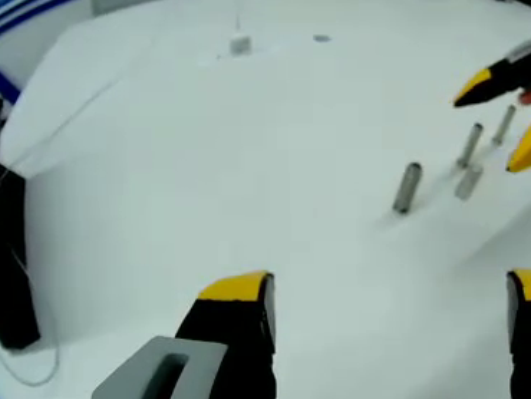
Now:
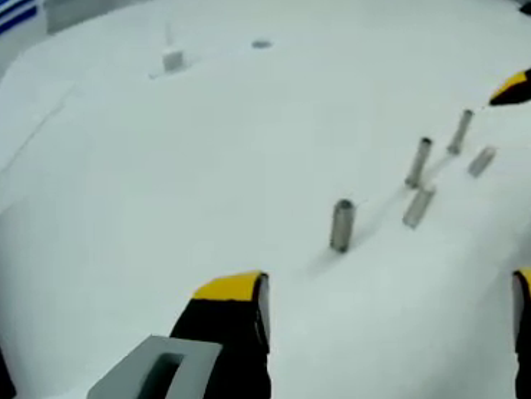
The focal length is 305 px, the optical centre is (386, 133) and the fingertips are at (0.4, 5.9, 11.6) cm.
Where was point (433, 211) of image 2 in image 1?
[479, 188]
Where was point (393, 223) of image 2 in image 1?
[447, 195]
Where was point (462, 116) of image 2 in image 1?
[507, 112]
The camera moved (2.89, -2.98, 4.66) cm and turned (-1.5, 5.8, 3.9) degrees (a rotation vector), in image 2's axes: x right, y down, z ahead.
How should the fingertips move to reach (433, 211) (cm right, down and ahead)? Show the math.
In image 1: (479, 188)
Lens distortion: small
With the camera's turn undone = (479, 188) rotated by (1.5, -5.8, -3.9) degrees = (449, 173)
Disparity in y = 173 - 211 = -38 px
Pixels from centre = 173 - 133 = 40 px
Depth = (focal length * move down - pixels from centre * move ahead) / disparity = (305 * (-2.98) - 40 * 4.66) / (-38) = (-908.9 - 186.4) / (-38) = -1095.3 / (-38) = 28.8 cm
Right of the camera ≈ 4.6 cm
Down from the camera ≈ 7.6 cm
From the fingertips = (right, down, depth) - fingertips = (4.6, 7.6, 28.8) - (0.4, 5.9, 11.6) = (4.2, 1.7, 17.2) cm
Between the fingers? no
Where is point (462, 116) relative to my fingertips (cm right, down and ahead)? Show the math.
In image 1: (507, 112)
Lens distortion: too large to triangulate
Depth by eye ≈ 33.8 cm
Right of the camera ≈ 8.7 cm
Down from the camera ≈ -1.9 cm
From the fingertips = (right, down, depth) - fingertips = (8.7, -1.9, 33.8) - (0.4, 5.9, 11.6) = (8.3, -7.8, 22.2) cm
Between the fingers? no
